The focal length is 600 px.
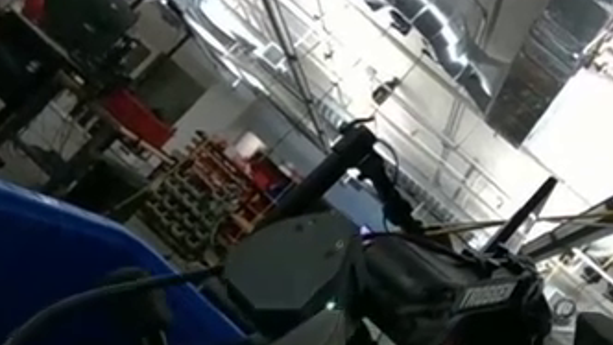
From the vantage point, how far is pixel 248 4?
6.05m

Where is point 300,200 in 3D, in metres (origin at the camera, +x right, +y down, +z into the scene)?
(-0.009, 0.053, 1.132)

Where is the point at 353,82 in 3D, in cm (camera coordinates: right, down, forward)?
(47.4, -87.2, 593.4)

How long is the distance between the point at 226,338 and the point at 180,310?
5.0 cm

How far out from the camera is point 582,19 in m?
2.75

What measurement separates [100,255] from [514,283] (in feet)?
1.18

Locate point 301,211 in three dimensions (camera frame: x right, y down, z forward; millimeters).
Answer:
(-6, 74, 1138)

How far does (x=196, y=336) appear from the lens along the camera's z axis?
0.55 m

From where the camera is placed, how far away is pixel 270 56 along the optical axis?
6.08 metres

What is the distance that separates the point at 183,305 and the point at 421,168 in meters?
5.48

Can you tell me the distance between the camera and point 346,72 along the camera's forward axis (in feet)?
19.43

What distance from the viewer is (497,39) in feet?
13.32

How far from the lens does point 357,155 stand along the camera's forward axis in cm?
114.2

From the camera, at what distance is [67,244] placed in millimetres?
494

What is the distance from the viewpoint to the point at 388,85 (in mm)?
5596
